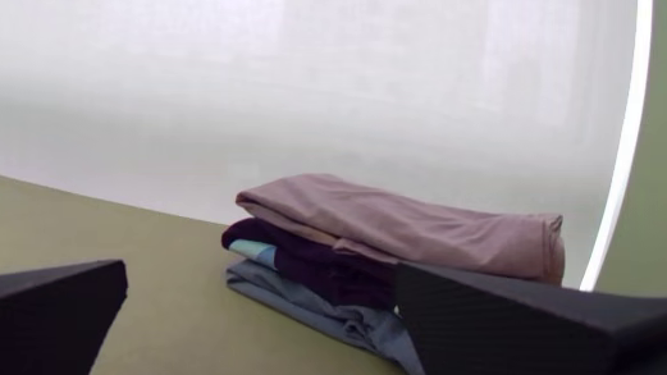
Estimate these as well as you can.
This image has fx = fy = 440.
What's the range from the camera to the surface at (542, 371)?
0.057 metres
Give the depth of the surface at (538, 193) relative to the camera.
0.645 metres
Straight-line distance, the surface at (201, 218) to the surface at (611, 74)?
0.693 metres
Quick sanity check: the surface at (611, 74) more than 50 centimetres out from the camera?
Yes
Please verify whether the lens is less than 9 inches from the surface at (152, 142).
No
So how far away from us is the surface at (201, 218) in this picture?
0.603 metres
